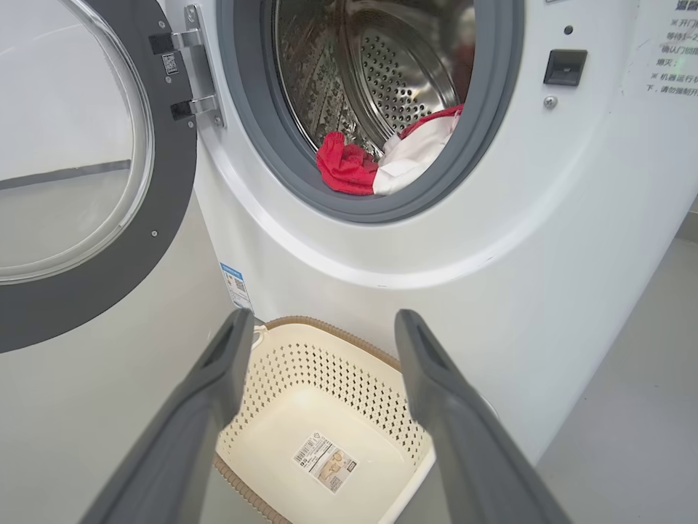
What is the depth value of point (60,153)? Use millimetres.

The camera is 412 mm from point (60,153).

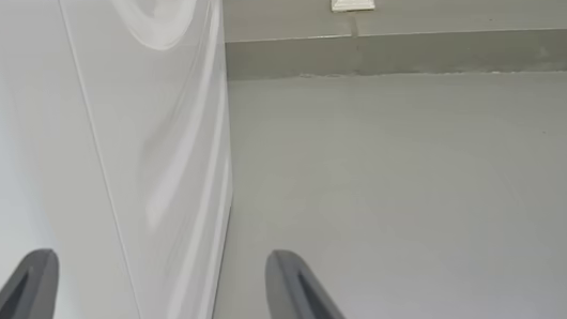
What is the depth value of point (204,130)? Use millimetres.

The camera is 509 mm from point (204,130).

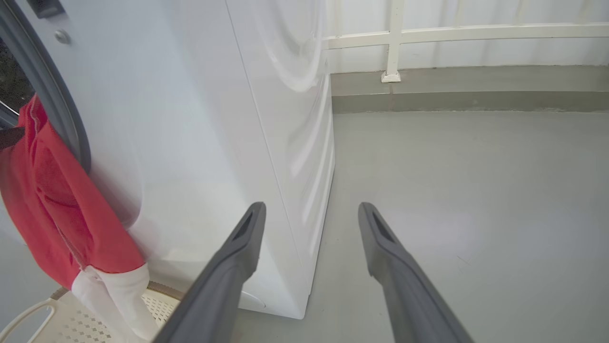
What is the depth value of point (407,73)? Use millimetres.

The camera is 1075 mm from point (407,73).

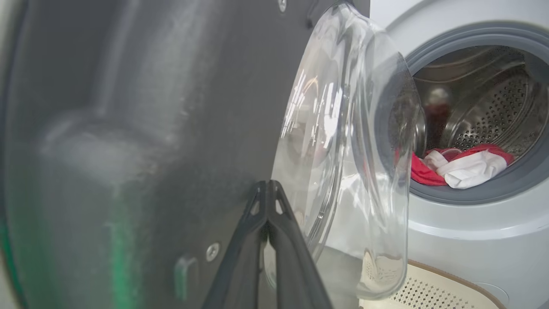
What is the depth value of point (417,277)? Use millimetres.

The camera is 534 mm from point (417,277).

